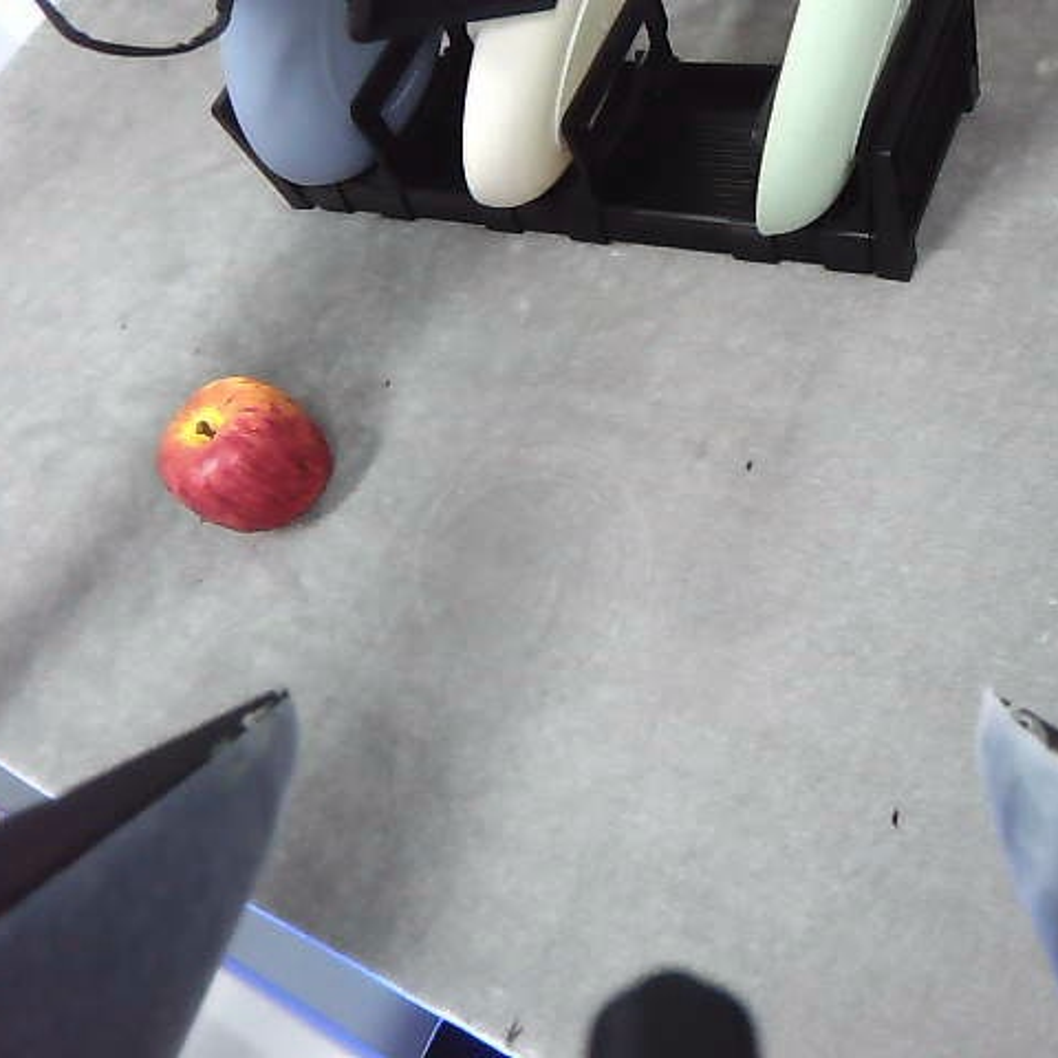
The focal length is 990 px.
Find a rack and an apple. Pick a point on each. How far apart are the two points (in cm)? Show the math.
Rack: at (688, 144), depth ~ 54.0 cm
Apple: at (241, 452), depth ~ 46.5 cm
Gap across the image ~ 27.3 cm
Depth gap = 54.0 - 46.5 = 7.5 cm
Distance = sqrt(gap across the image**2 + depth gap**2) = sqrt(27.3**2 + 7.5**2) = 28.3 cm
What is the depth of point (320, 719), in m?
0.456
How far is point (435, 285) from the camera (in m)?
0.559
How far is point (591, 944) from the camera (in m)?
0.377
